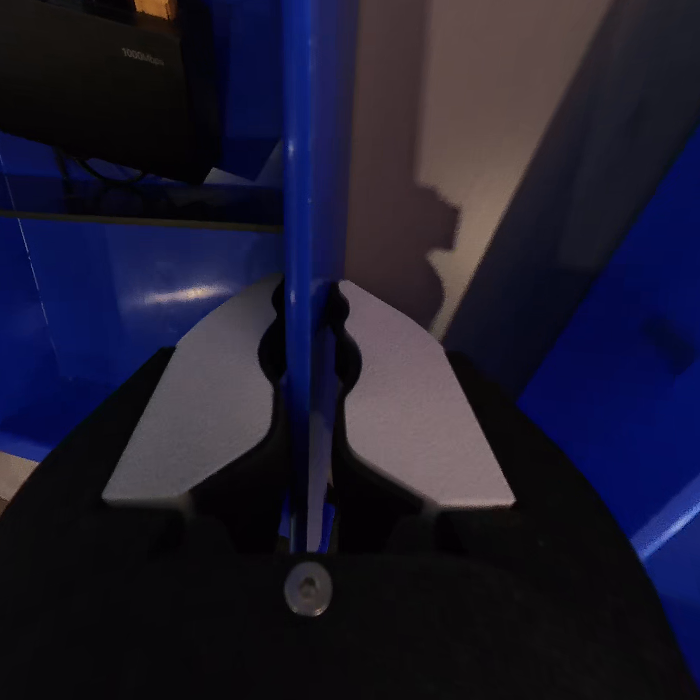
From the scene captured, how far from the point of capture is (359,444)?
0.074 metres

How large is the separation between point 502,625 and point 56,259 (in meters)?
0.249

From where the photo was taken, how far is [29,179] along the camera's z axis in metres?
0.168

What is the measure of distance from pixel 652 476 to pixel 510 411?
3.7 centimetres

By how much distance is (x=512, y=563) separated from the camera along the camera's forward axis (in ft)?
0.200

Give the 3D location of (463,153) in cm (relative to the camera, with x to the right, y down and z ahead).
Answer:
(4.1, -7.4, 14.5)

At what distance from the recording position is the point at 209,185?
162 millimetres

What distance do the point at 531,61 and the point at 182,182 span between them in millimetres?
131

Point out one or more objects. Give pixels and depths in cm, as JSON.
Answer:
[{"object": "small black switch", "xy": [85, 72], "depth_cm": 11.1}]

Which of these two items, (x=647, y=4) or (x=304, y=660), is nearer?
(x=304, y=660)

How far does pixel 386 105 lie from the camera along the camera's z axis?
0.465 feet

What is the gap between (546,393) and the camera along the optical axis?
0.159 metres

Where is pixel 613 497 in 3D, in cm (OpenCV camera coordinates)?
(6.0, 3.3, 10.3)

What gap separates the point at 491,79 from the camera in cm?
13.3

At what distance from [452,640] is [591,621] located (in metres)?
0.020

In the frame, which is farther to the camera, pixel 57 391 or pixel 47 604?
pixel 57 391

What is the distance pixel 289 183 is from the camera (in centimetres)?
7.9

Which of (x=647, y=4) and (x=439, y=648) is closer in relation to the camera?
(x=439, y=648)
